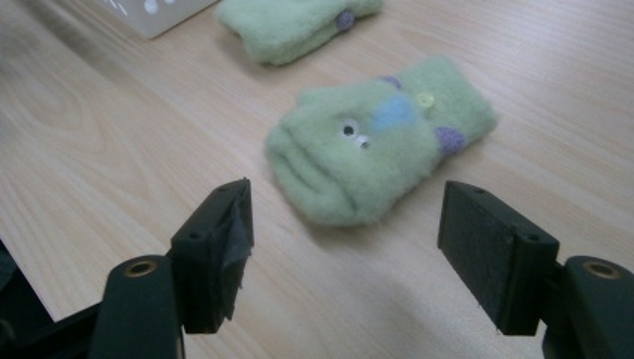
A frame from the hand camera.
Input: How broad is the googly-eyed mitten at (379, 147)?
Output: The googly-eyed mitten at (379, 147): about 6 cm.
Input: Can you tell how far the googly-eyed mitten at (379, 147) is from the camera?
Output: It's roughly 15 cm from the lens.
